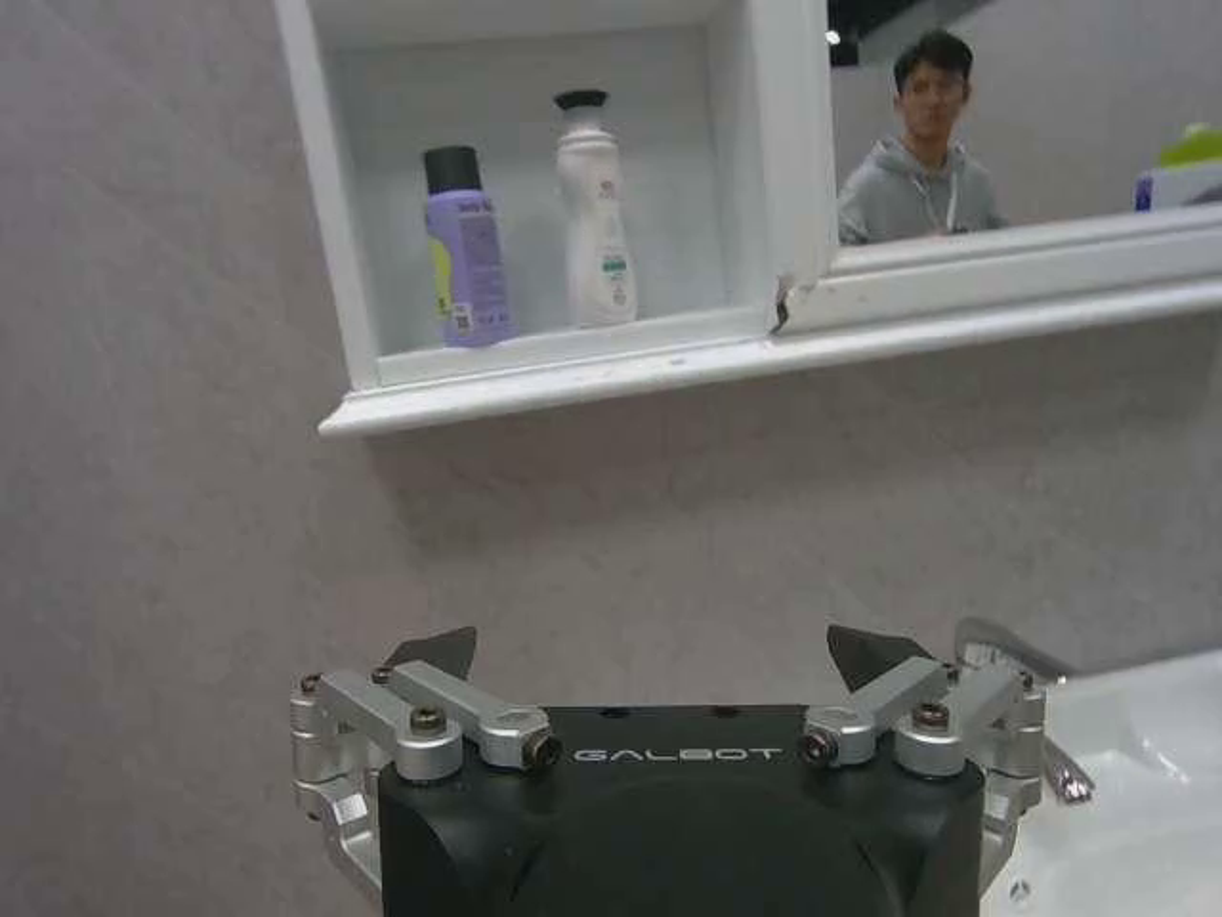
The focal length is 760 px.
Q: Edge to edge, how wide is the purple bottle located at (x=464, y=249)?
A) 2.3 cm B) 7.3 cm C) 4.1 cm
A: C
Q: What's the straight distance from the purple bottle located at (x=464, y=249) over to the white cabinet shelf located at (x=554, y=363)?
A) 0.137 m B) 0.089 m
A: B
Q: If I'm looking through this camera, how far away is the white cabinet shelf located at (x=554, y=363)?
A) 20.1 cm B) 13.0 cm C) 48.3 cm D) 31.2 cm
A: C
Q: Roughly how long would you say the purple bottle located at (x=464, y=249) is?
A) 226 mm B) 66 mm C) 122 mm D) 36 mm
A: C
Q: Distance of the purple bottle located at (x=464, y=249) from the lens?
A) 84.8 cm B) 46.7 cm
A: B
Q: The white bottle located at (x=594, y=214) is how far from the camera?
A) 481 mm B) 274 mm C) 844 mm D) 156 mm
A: A
